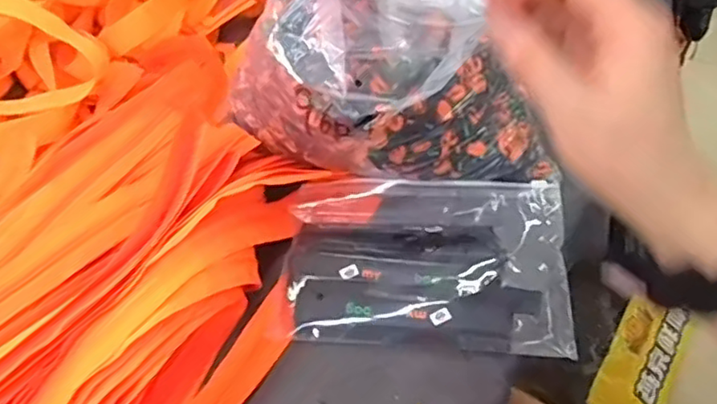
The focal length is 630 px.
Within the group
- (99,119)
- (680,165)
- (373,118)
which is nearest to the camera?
(680,165)

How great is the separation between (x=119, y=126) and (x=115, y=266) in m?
0.15

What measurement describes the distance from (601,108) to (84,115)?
0.47m

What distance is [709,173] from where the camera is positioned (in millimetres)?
276

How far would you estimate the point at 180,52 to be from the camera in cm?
57.0

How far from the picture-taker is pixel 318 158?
45.9 centimetres

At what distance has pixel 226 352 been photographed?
0.41 meters

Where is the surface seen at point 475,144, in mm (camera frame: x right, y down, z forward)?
(82, -40, 438)

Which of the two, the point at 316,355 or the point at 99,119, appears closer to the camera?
the point at 316,355

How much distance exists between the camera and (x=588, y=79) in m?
0.27

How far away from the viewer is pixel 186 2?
0.60 metres

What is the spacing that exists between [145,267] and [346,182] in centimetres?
16.0

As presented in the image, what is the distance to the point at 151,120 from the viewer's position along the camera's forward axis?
20.00 inches

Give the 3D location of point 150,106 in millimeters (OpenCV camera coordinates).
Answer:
(-175, -80, 525)

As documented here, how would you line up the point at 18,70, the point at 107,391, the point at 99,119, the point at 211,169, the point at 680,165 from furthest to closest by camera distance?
1. the point at 18,70
2. the point at 99,119
3. the point at 211,169
4. the point at 107,391
5. the point at 680,165

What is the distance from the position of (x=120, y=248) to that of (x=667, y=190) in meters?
0.32

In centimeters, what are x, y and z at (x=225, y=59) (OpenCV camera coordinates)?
(-13.2, -14.2, 62.2)

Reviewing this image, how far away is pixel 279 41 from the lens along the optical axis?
423mm

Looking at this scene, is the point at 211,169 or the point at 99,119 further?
the point at 99,119

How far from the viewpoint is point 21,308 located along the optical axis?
38.6 centimetres

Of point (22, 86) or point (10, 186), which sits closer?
point (10, 186)

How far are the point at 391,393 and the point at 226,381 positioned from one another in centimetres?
10.6

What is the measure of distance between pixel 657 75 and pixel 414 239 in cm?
22.3
